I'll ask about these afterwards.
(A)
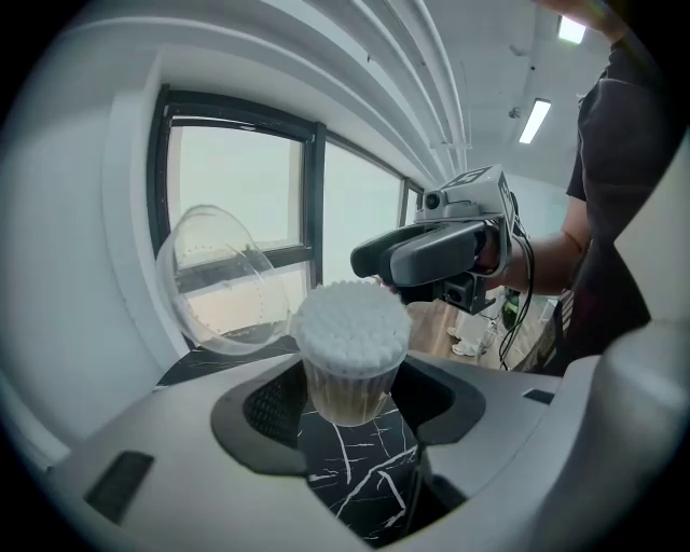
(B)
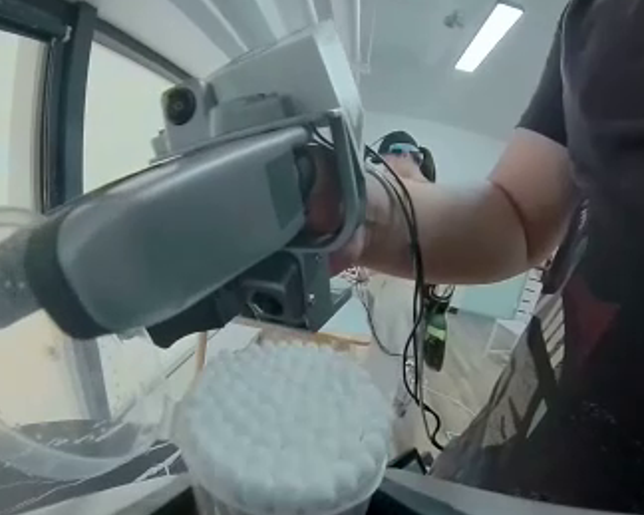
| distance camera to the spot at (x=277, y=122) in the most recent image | 0.12 m. |
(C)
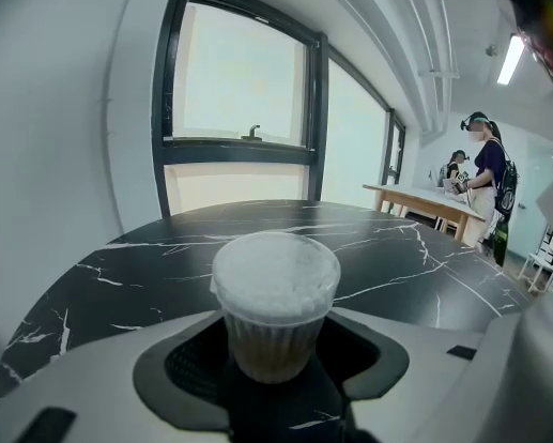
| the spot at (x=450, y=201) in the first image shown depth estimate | 0.15 m. |
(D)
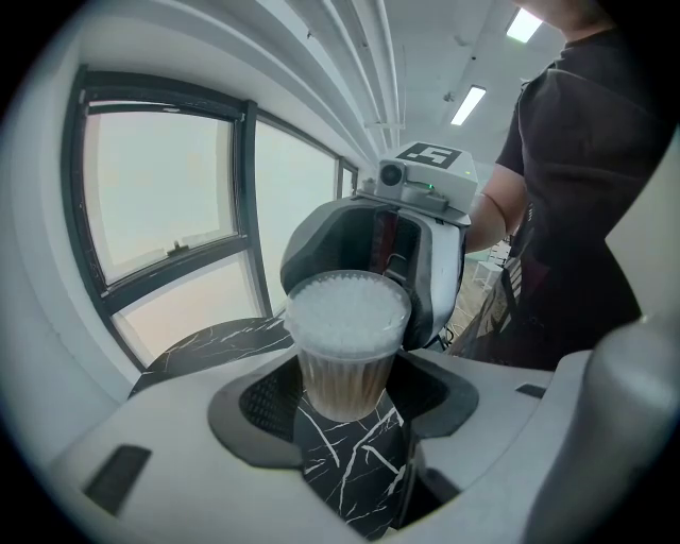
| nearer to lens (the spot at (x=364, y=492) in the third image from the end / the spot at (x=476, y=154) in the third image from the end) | The spot at (x=364, y=492) in the third image from the end. |
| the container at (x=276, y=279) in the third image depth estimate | 0.08 m. |
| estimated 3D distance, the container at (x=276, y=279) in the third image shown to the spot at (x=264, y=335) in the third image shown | 0.03 m. |
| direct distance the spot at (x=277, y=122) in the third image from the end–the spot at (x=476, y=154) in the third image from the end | 4.49 m. |
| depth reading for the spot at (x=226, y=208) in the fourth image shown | 0.81 m. |
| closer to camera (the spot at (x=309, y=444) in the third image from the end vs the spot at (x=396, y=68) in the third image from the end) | The spot at (x=309, y=444) in the third image from the end. |
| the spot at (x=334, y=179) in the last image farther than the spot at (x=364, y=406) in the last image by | 2.00 m. |
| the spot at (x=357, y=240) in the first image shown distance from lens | 1.58 m. |
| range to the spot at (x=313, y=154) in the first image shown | 0.87 m. |
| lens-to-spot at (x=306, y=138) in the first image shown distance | 0.80 m. |
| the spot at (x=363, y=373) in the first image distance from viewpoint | 0.06 m. |
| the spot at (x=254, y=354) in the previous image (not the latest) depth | 0.08 m. |
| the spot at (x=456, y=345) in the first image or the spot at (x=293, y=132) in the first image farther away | The spot at (x=456, y=345) in the first image. |
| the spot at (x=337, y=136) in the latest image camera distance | 1.24 m. |
